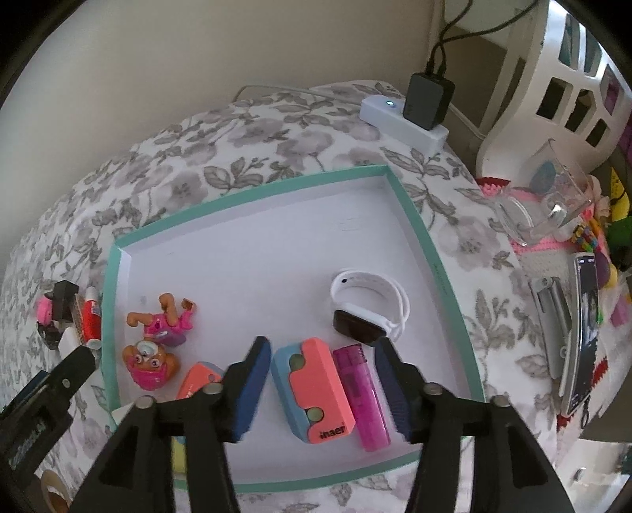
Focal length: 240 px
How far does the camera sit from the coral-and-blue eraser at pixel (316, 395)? ~0.141 m
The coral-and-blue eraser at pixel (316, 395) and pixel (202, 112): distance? ~0.454 m
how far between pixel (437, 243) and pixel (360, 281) ~0.087 m
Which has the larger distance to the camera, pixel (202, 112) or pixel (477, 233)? Pixel (202, 112)
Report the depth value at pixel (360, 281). ~0.182 m
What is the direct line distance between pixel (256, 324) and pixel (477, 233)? ~0.225 m
